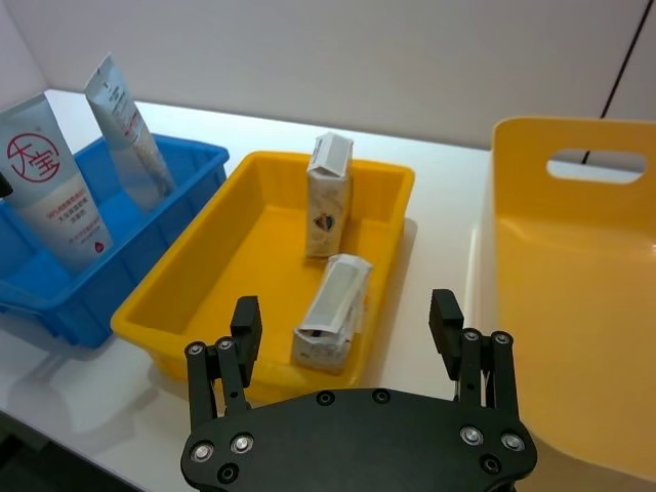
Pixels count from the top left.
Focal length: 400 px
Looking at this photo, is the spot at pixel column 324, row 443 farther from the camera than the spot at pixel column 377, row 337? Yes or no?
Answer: No
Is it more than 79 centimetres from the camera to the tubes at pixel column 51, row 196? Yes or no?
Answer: No
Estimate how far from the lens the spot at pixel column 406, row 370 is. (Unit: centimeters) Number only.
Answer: 31.9
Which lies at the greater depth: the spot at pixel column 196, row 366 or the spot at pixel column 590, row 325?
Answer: spot at pixel column 590, row 325
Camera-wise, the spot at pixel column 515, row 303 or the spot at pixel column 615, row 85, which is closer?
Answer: spot at pixel column 515, row 303
